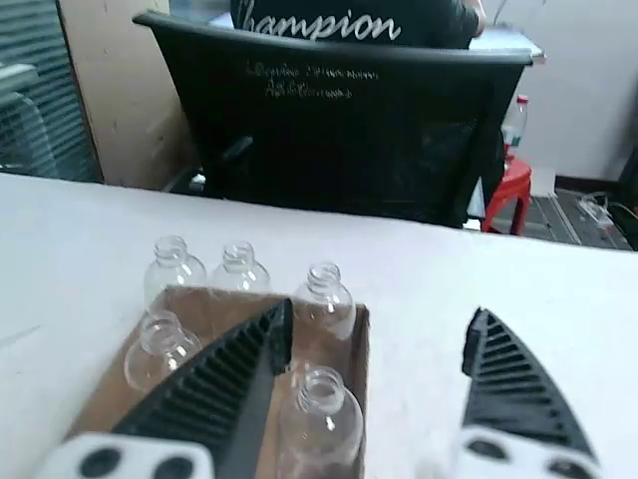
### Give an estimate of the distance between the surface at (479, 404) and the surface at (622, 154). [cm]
Approx. 237.7 cm.

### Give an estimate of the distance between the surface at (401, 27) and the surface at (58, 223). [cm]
Approx. 59.4 cm.

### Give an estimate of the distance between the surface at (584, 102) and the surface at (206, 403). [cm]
Approx. 225.2 cm.

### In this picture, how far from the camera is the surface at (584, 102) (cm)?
Approx. 194.2 cm.

